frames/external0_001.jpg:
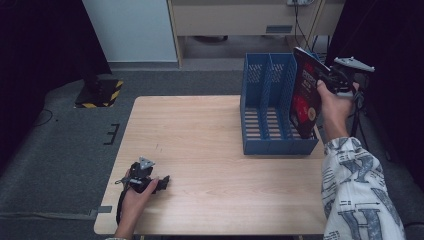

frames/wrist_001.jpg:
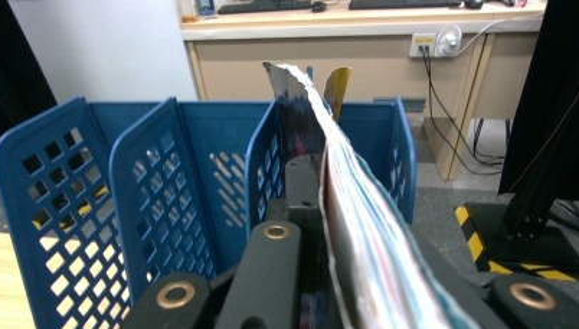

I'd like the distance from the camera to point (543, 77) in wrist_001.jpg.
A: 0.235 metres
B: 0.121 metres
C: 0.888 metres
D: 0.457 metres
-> C
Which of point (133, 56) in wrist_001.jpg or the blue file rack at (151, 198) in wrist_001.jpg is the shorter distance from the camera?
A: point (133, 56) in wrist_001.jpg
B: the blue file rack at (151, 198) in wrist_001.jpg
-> B
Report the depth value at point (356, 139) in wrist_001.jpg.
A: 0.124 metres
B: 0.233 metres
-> B
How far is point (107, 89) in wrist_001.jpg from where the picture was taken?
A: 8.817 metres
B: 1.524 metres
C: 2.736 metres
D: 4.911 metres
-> B
